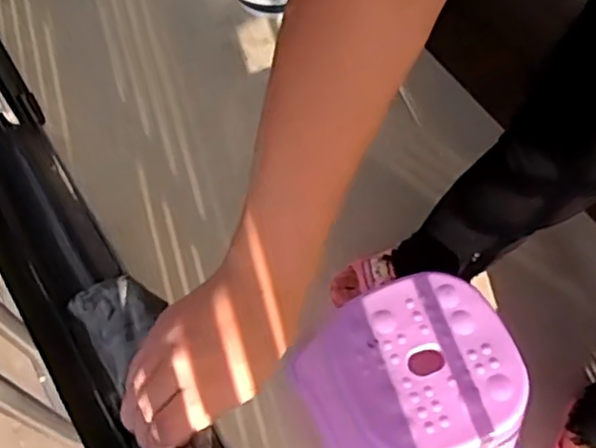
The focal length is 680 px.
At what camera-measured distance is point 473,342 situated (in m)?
0.87

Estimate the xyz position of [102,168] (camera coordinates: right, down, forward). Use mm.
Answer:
(-369, -104, 1265)

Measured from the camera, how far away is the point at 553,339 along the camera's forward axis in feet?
3.79

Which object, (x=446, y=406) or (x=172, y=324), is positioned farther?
(x=446, y=406)

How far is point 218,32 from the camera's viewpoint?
4.733 feet

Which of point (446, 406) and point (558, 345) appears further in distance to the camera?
point (558, 345)

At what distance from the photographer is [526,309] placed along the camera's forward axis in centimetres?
116.4

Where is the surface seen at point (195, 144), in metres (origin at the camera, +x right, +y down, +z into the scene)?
(-0.201, -0.155, 1.318)

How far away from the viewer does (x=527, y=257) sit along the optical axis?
1.17 meters

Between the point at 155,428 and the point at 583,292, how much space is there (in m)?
0.95

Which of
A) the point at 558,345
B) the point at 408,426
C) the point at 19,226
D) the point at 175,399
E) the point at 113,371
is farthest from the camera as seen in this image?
the point at 558,345

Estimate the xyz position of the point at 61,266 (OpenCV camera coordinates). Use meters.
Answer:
(-0.184, 0.033, 0.521)

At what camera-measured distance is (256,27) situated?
141.9 cm

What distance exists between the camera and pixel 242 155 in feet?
4.42

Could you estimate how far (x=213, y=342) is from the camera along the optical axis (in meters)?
0.39

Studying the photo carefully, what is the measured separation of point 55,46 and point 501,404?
111.1 centimetres

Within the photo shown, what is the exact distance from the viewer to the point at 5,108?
0.51 m

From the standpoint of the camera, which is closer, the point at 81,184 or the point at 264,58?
the point at 81,184

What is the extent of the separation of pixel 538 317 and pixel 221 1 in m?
0.91

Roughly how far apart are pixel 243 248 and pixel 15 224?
219mm

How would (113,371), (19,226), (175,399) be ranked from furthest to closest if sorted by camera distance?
(19,226) > (113,371) > (175,399)

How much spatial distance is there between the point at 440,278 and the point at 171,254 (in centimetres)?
56.4

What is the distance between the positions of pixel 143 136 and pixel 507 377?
0.82 m
